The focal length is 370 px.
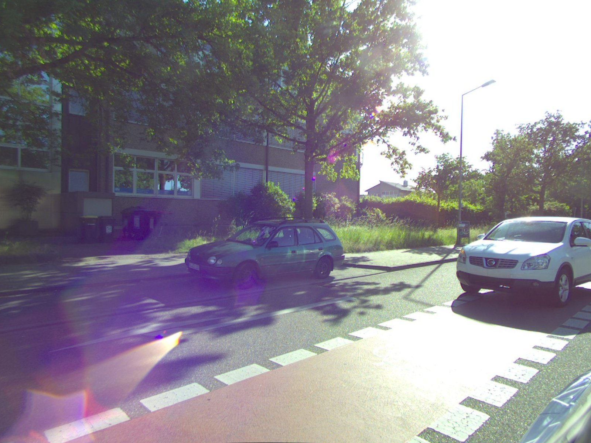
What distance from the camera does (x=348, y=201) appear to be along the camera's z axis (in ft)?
91.0

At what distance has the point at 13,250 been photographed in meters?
8.82

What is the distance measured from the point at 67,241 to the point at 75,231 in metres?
0.60

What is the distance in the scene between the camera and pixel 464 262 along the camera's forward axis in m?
7.69

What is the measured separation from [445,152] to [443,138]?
771 centimetres

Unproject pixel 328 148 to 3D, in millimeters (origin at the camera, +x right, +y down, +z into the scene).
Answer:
(1461, -3164, 16731)

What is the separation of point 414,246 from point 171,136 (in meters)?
12.2

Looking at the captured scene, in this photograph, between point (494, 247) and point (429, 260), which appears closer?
point (494, 247)

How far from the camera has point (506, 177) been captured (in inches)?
1274

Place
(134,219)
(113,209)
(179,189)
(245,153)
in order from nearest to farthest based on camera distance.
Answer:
(134,219), (113,209), (179,189), (245,153)

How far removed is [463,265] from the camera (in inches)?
305

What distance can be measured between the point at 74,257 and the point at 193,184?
12.1m

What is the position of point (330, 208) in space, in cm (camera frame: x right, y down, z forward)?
(244, -90, 2603)

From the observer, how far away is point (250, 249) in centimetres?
777

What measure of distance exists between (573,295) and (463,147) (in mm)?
15855

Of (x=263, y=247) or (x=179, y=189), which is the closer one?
(x=263, y=247)

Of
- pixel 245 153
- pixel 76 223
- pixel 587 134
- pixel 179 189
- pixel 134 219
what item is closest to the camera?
pixel 76 223

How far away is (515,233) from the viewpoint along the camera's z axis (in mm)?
9023

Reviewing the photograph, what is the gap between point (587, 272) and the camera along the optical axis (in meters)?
7.41

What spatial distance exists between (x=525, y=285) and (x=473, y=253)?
1040 millimetres

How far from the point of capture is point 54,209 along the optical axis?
53.3 feet

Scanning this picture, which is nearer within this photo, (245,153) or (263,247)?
(263,247)

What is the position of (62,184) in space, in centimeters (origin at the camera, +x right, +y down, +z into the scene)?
(-1125, -173, 1700)
